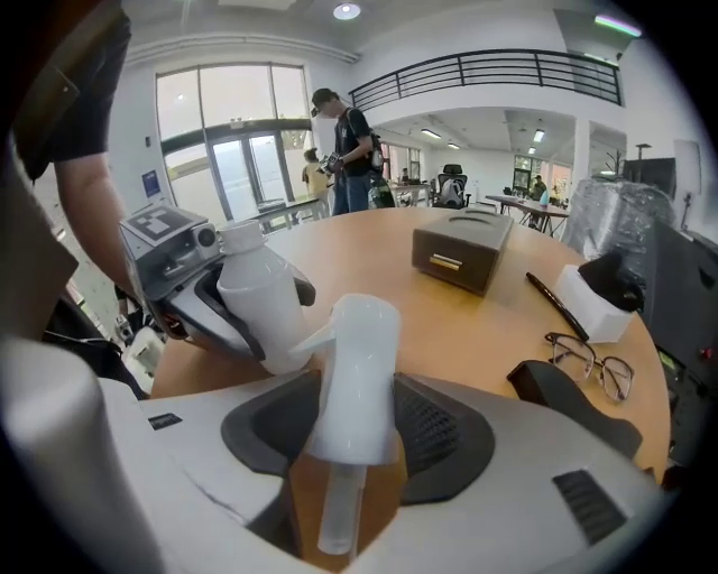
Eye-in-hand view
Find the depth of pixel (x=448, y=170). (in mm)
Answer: around 3214 millimetres
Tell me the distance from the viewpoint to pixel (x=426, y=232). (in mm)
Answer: around 270 millimetres
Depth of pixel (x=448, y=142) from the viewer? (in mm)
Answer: around 6076 millimetres
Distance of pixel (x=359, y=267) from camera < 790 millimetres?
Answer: yes
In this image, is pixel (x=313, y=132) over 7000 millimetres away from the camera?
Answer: no
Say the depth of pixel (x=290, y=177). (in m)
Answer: around 4.806 metres
